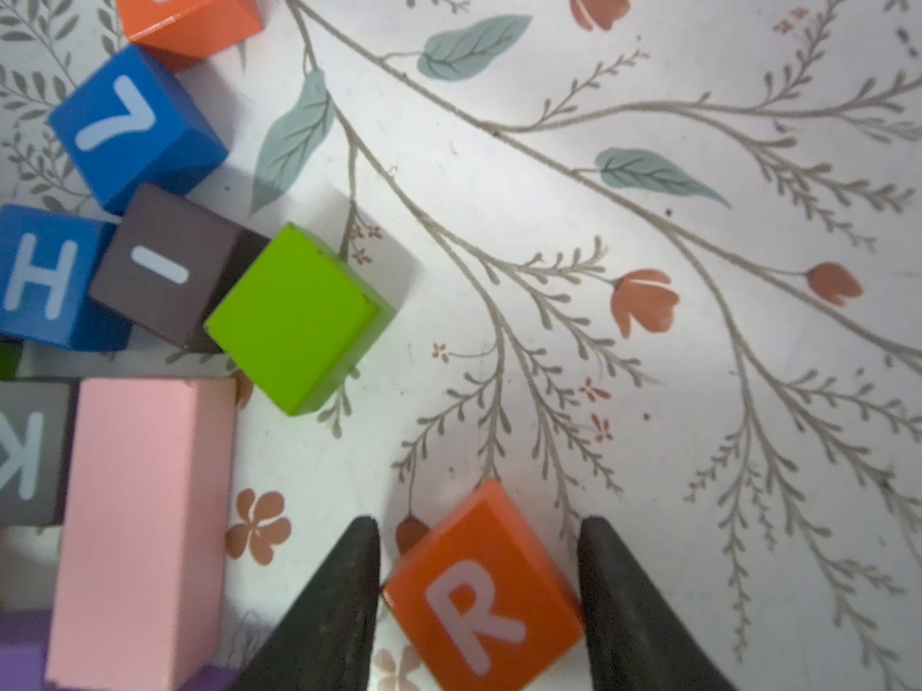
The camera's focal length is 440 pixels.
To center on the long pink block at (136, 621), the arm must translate left.
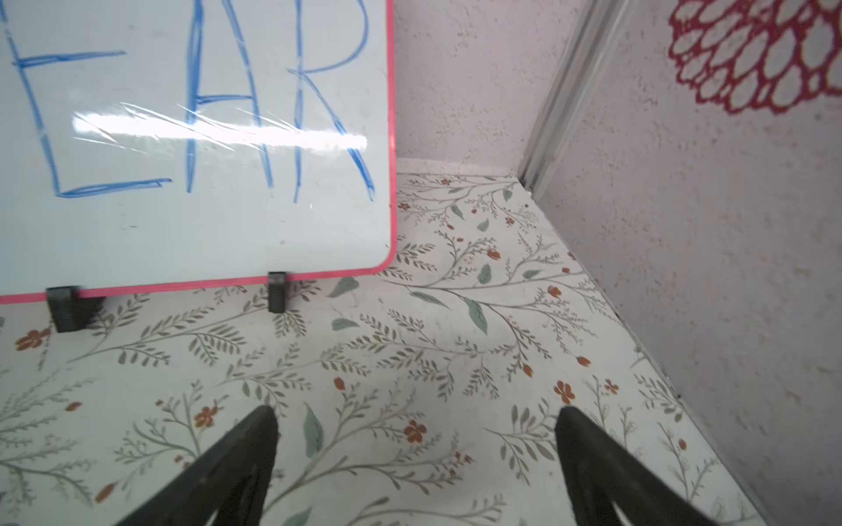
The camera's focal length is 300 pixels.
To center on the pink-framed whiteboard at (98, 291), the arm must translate left.
